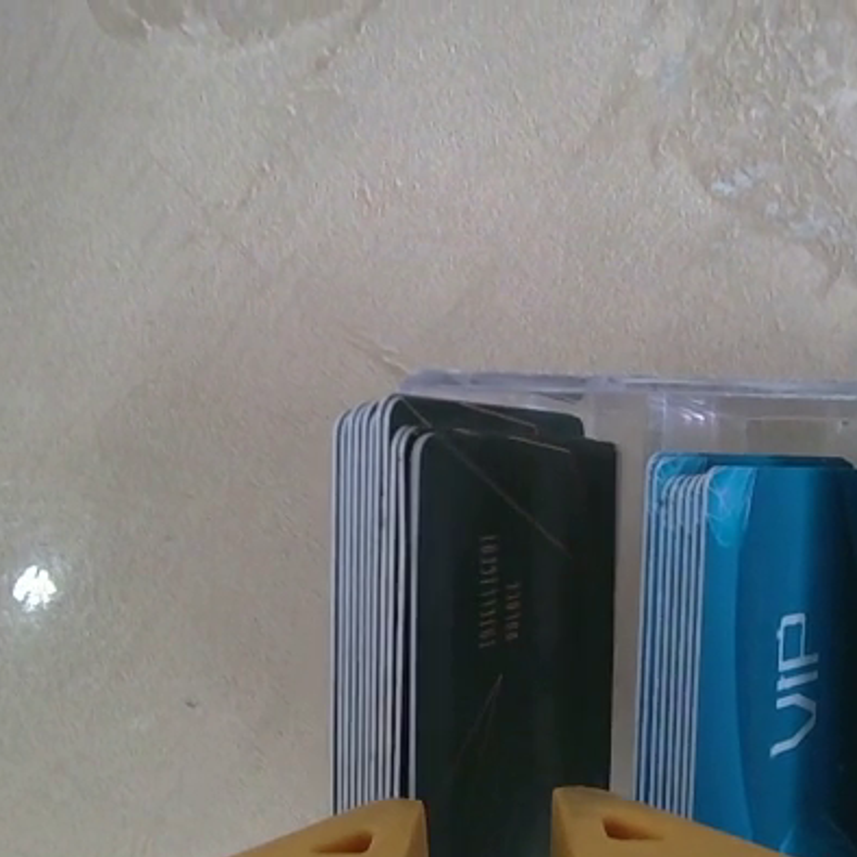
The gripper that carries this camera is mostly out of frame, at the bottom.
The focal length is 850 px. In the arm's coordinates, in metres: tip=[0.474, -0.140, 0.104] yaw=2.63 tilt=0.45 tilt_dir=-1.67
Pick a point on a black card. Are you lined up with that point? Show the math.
Black card: at (514, 512)
Where the gripper would land: (507, 770)
Offset right in the picture ≈ 0.001 m
Offset up in the picture ≈ 0.034 m
Picture right, in the arm's axes = (cos(yaw), sin(yaw)) = (cos(2.63), sin(2.63)) = (-0.872, 0.490)
Picture up, in the arm's axes = (-sin(yaw), cos(yaw)) = (-0.490, -0.872)
Move = offset right × picture right + offset up × picture up = 0.001 × (-0.872, 0.490) + 0.034 × (-0.490, -0.872) = (-0.018, -0.029) m
Target = tip + move = (0.474, -0.140) + (-0.018, -0.029) = (0.456, -0.169) m
Length of the move = √((-0.018)² + (-0.029)²) = 0.034 m
Lined up (within 0.02 m)? 0.034 ≥ 0.02, so no
